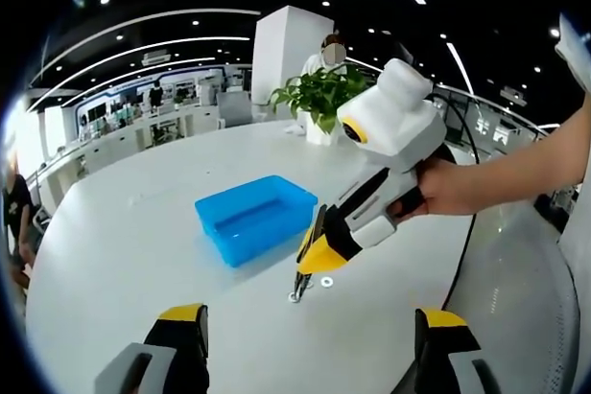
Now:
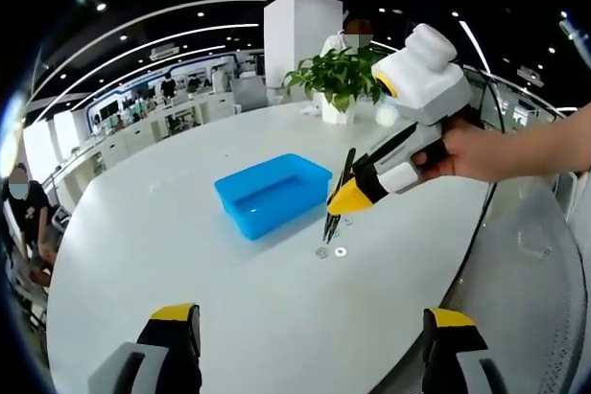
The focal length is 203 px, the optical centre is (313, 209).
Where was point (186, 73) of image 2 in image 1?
[175, 82]
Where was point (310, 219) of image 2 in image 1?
[292, 247]
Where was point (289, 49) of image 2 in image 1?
[277, 66]
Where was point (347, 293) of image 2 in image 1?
[334, 324]
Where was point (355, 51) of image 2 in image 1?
[344, 70]
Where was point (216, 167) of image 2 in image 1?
[197, 184]
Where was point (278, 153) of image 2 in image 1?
[262, 174]
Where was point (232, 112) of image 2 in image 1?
[216, 127]
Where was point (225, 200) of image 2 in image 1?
[206, 222]
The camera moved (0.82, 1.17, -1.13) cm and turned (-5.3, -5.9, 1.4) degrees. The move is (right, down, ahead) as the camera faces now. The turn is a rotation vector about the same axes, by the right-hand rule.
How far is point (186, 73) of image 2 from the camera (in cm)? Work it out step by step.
Match in image 1: (175, 82)
Lens distortion: too large to triangulate
Depth ≈ 372.5 cm
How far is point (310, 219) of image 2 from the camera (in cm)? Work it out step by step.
Match in image 1: (292, 247)
Lens distortion: small
Without the rotation = (292, 247) rotated by (5.3, 5.9, -1.4) degrees = (314, 228)
Shift in y = 228 - 219 = 9 px, too small to triangulate
Depth ≈ 32.3 cm
